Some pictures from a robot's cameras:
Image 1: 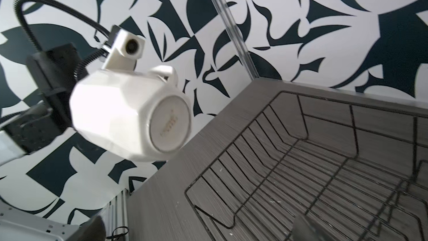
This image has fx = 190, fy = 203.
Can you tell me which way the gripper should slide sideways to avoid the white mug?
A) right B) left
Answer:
A)
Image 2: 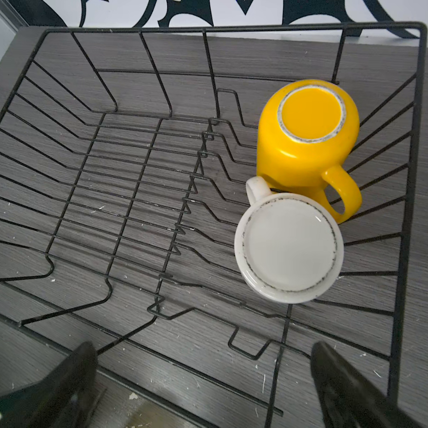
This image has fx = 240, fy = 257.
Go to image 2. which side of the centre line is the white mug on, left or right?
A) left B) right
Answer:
B)
